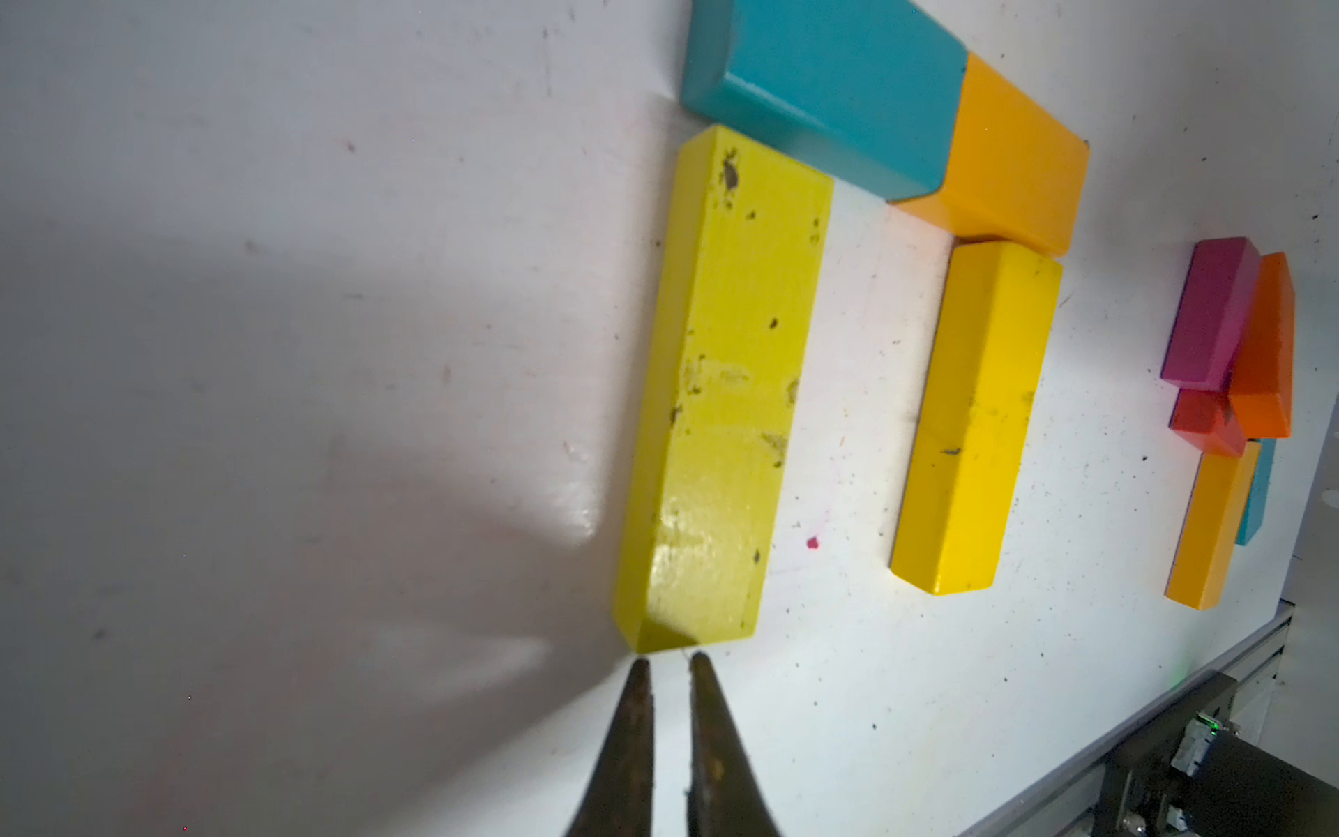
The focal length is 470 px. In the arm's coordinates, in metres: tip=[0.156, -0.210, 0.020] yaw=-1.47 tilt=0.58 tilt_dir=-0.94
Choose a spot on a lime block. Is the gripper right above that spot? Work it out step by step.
Lime block: pixel (724, 384)
Where the gripper would land: (645, 647)
Gap right in the picture ≈ 0.009 m
Gap up in the picture ≈ 0.056 m
Picture right, in the arm's axes = (cos(yaw), sin(yaw)) = (cos(-1.47), sin(-1.47)) = (0.101, -0.995)
Picture up, in the arm's axes = (-sin(yaw), cos(yaw)) = (0.995, 0.101)
Move = gap right · picture right + gap up · picture up = 0.009 · (0.101, -0.995) + 0.056 · (0.995, 0.101) = (0.057, -0.003) m
Goal = tip + move = (0.156, -0.210) + (0.057, -0.003) = (0.213, -0.213) m
Distance to move = √(0.057² + (-0.003)²) = 0.057 m
Lined up (within 0.02 m)? 0.057 ≥ 0.02, so no
